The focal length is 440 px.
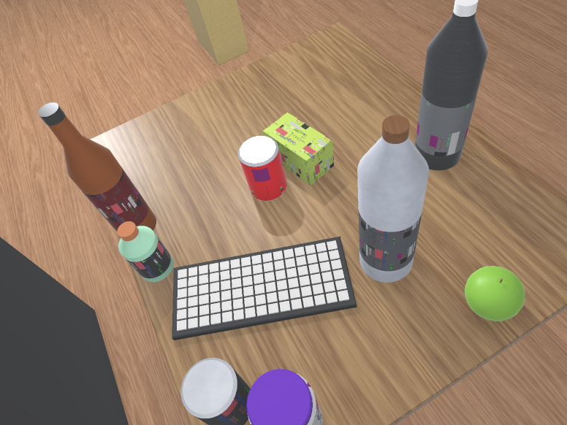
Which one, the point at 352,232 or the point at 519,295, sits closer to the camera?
the point at 519,295

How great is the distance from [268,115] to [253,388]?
0.64 meters

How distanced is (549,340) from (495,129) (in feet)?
2.72

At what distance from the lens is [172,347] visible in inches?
27.86

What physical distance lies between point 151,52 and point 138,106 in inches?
16.90

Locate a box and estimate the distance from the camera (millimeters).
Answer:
[302, 147], 816 millimeters

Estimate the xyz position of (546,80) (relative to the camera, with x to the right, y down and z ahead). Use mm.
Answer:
(1086, -544, 1796)

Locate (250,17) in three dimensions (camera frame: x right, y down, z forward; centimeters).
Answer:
(-17.9, -107.6, 241.3)

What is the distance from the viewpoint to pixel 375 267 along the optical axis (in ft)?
2.24

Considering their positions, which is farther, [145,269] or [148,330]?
[148,330]

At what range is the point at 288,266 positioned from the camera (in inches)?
29.13

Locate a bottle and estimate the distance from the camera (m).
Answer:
(451, 85), 0.669 m

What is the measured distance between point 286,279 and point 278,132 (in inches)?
11.53

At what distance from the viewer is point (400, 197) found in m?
0.53

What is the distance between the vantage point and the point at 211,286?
0.74 m

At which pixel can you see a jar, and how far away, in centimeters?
[283, 404], 51.3 centimeters

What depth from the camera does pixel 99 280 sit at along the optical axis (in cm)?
157.1

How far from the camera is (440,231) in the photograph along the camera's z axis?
2.472 ft

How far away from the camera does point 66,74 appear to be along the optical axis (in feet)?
7.78
